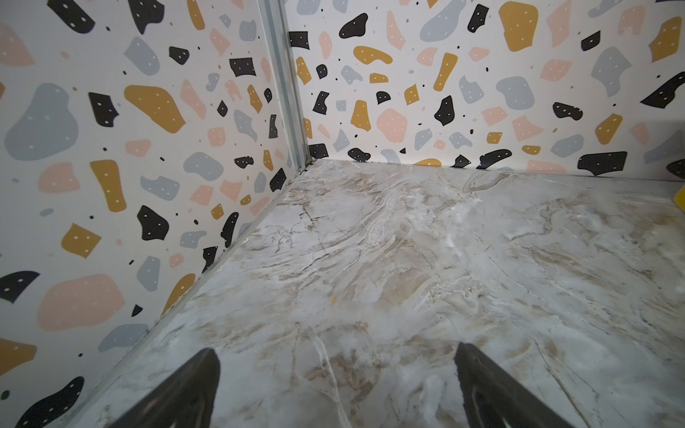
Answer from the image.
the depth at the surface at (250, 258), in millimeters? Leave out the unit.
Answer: 304
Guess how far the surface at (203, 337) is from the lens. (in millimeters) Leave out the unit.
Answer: 229
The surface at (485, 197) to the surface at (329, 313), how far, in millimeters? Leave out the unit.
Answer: 275
